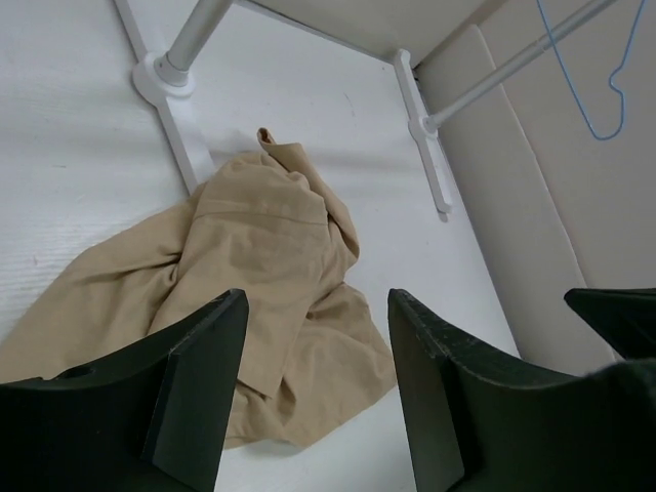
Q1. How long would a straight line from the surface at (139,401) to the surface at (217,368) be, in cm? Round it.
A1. 4 cm

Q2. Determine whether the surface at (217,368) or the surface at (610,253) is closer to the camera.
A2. the surface at (217,368)

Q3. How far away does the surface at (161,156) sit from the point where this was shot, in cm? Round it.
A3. 41 cm

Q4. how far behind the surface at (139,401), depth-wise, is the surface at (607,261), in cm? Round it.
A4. 64 cm

